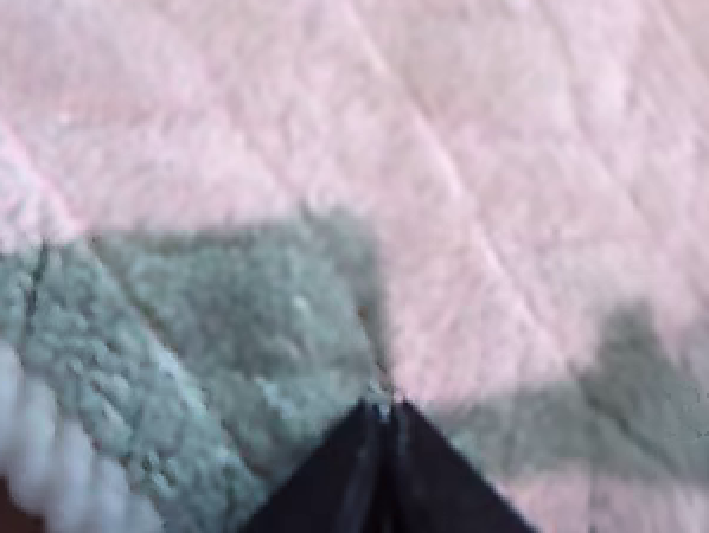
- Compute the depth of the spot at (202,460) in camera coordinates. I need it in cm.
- approx. 12.3 cm
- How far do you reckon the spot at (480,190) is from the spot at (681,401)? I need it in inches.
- approx. 1.7 in
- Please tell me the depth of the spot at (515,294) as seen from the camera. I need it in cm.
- approx. 14.0 cm
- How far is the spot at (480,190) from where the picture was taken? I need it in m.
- approx. 0.137 m
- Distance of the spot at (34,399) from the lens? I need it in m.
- approx. 0.116 m
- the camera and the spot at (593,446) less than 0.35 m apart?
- yes
